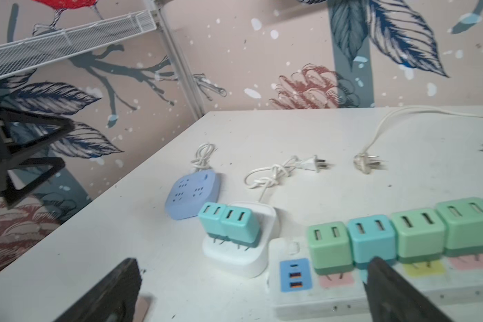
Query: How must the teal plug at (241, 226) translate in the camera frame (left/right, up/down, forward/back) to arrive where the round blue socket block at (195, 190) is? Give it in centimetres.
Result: 9.7 cm left, 0.3 cm up, 17.0 cm forward
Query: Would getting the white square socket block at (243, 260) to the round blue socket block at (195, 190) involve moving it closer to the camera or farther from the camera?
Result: Farther
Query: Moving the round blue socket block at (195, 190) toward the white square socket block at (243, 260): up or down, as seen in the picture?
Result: Down
